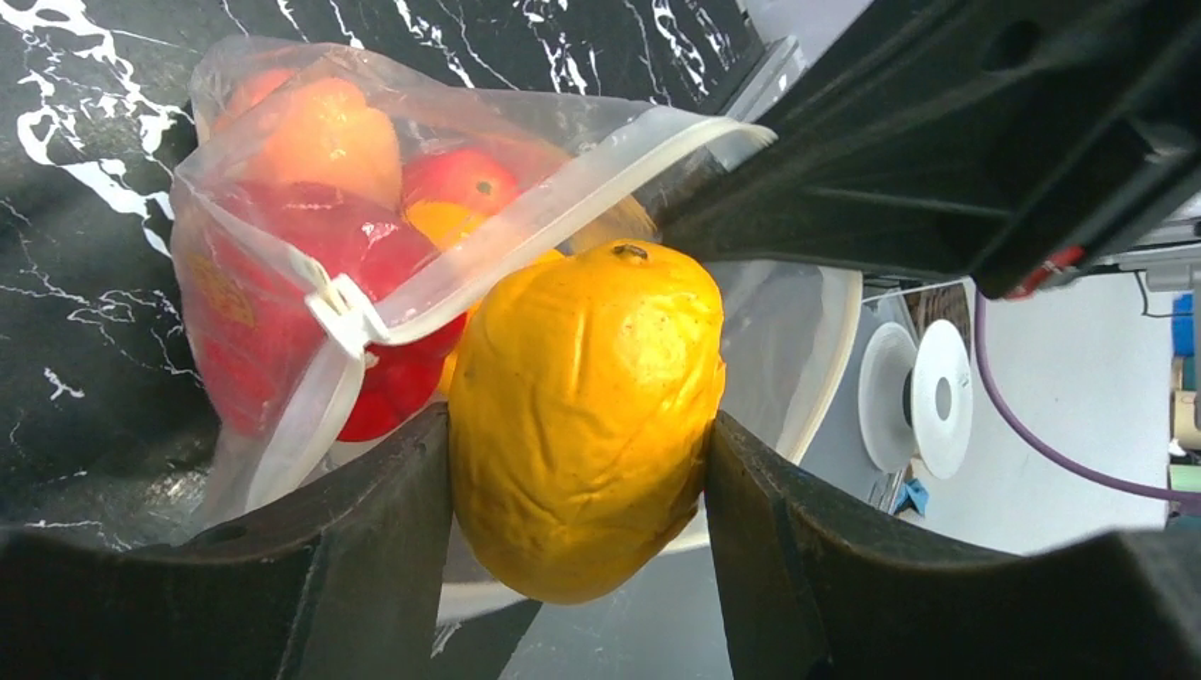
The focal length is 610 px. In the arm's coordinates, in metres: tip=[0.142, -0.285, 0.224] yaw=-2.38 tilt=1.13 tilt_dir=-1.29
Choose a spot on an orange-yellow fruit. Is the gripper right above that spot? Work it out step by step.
Orange-yellow fruit: at (588, 384)
Going straight down, the gripper lands at: (283, 398)
Offset right in the image ≈ -0.024 m (measured parallel to the ground, though from here the point appears right of the landing spot)
Offset up in the image ≈ 0.009 m
Image right, in the arm's axes = (cos(yaw), sin(yaw)) = (cos(-2.38), sin(-2.38)) = (-0.724, -0.690)
Image up, in the arm's axes = (-sin(yaw), cos(yaw)) = (0.690, -0.724)
Move = offset right × image right + offset up × image up = -0.024 × (-0.724, -0.690) + 0.009 × (0.690, -0.724) = (0.024, 0.010) m
New position = tip + move = (0.142, -0.285) + (0.024, 0.010) = (0.166, -0.275) m
Length of the move = √(0.024² + 0.010²) = 0.026 m
Lined up (within 0.02 m)? 0.026 ≥ 0.02, so no
